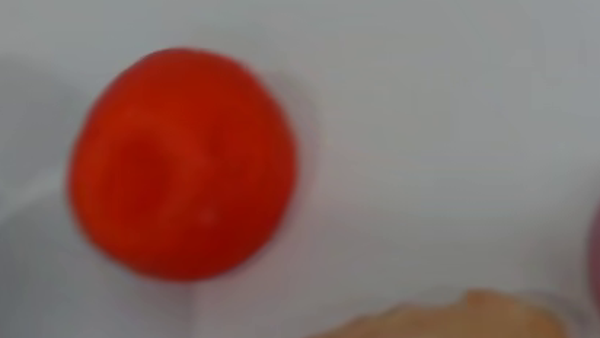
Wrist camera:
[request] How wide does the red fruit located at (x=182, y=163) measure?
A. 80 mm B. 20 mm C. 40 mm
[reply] A
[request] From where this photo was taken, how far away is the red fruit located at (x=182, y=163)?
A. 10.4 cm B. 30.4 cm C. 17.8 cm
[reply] B
